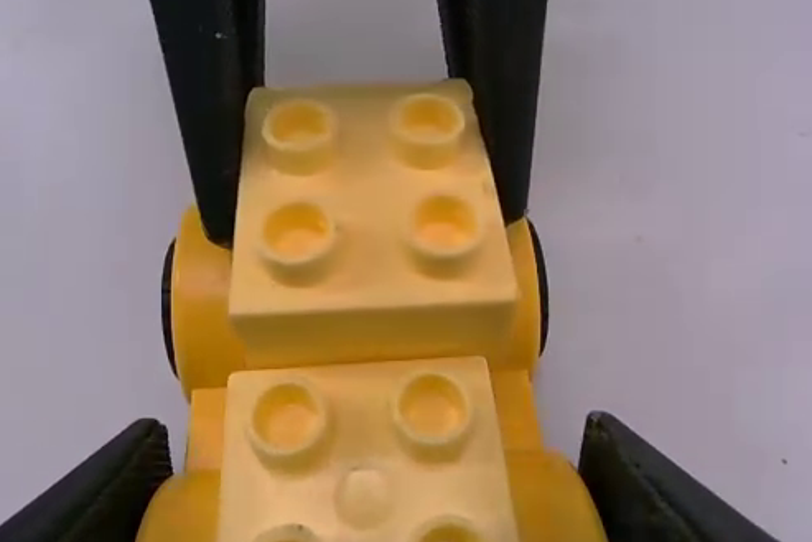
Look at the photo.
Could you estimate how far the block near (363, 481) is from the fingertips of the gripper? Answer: 2.5cm.
